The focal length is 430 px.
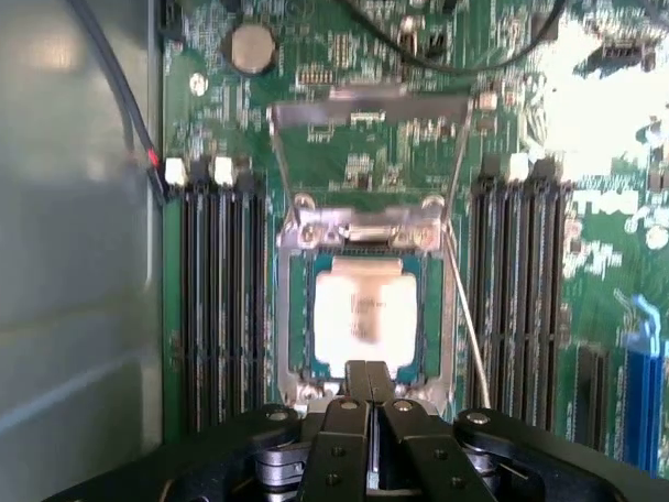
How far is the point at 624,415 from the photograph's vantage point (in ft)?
0.61

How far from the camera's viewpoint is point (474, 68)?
0.18 meters

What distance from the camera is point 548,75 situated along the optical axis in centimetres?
18.1

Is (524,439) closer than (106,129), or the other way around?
(524,439)

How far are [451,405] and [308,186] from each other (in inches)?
4.50

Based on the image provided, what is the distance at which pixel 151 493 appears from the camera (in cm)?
7.4

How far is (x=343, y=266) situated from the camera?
18.3 centimetres

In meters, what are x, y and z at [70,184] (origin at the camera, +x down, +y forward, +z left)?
(-0.021, 0.137, 0.084)

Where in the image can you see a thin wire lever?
(465,316)

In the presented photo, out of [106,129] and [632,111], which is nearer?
[106,129]

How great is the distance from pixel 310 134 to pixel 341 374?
0.10 m

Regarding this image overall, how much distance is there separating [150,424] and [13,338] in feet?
0.32

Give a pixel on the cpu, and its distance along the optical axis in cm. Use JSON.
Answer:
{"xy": [364, 316], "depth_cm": 18.3}

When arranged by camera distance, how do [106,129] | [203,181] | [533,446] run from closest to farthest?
[533,446] → [106,129] → [203,181]

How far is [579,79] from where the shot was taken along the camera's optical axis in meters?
0.18

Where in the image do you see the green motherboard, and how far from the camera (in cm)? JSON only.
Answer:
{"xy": [362, 150], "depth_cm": 18.8}

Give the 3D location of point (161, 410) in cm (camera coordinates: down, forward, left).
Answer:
(7.5, 20.1, 8.1)

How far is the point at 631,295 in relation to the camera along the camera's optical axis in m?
0.18

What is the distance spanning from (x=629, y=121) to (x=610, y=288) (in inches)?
2.78

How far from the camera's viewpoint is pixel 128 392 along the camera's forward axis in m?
0.18
